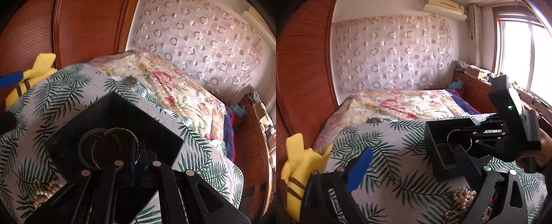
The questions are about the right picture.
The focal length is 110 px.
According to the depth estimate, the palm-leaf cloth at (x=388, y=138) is 274mm from the camera.
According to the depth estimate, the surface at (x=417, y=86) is 2074mm from the camera.
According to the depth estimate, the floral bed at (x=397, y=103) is 1088mm from the camera.
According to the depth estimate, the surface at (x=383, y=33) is 1370mm from the camera.
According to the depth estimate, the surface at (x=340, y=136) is 261mm from the camera.
